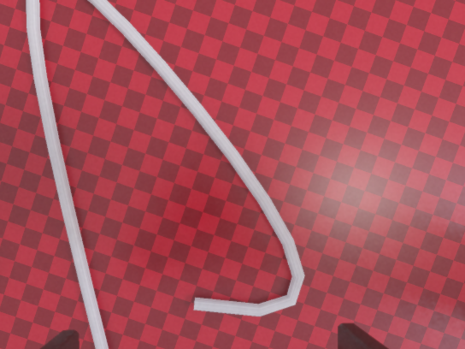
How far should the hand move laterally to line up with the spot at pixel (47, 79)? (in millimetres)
From here, 72 mm to the left.

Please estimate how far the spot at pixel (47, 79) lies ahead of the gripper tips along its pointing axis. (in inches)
Still 2.2 in.

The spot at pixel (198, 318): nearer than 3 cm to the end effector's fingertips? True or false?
False

